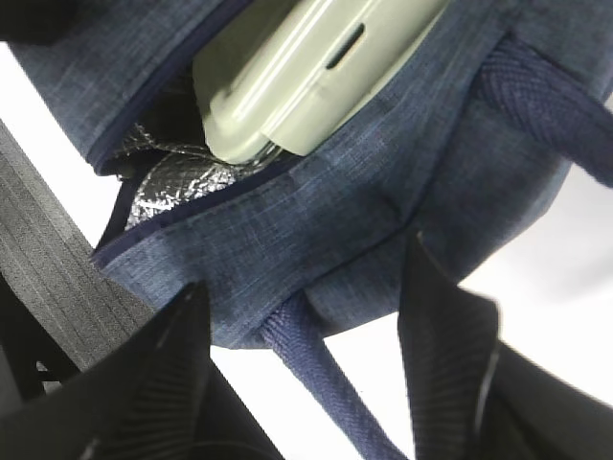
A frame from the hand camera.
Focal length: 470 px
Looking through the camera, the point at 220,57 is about 18 centimeters away.
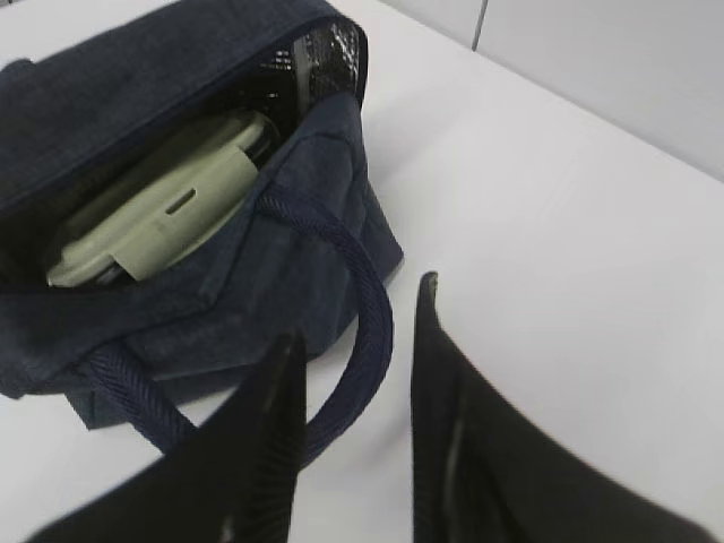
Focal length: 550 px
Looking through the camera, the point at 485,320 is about 40 centimeters away.
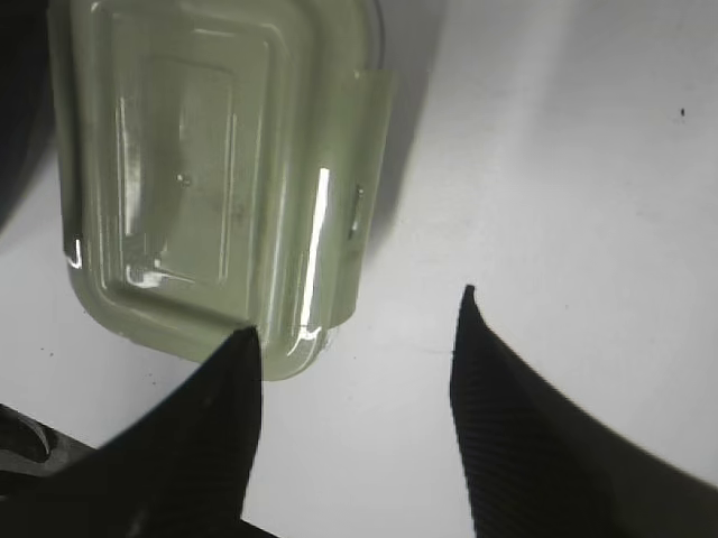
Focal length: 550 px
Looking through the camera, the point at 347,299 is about 19 centimeters away.
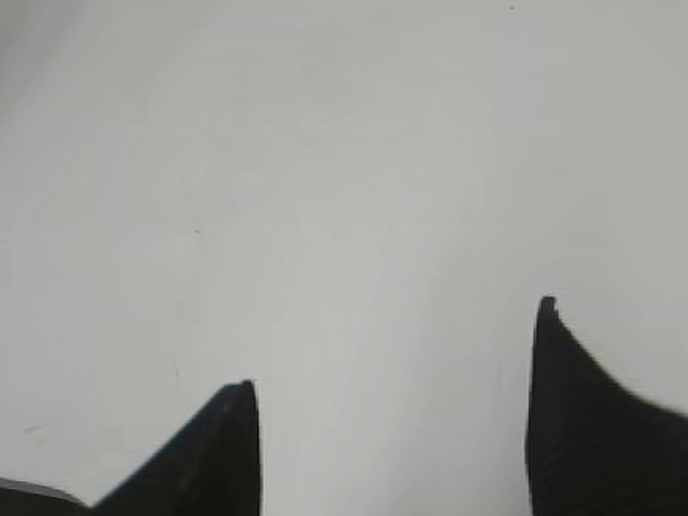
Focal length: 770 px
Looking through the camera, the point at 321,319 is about 38 centimeters away.
